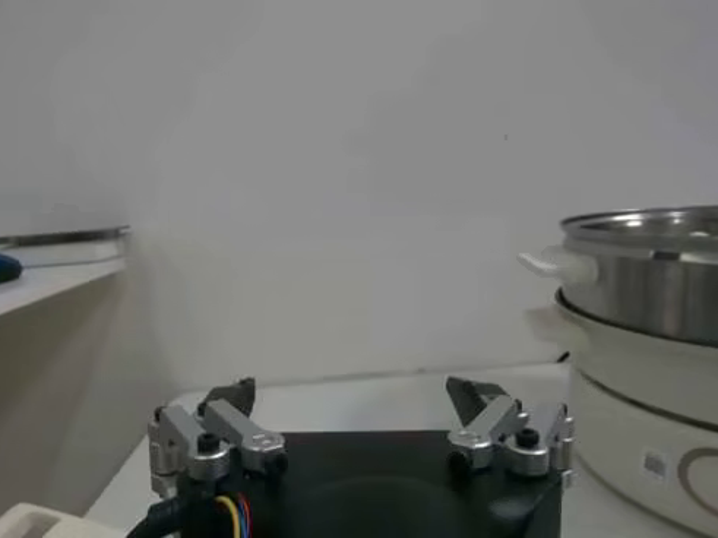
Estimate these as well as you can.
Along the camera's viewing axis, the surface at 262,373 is 27.8 inches out.
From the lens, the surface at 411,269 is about 27.2 inches away.
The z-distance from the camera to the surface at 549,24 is 25.4 inches.
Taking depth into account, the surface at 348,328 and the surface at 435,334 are 5.0 inches apart.
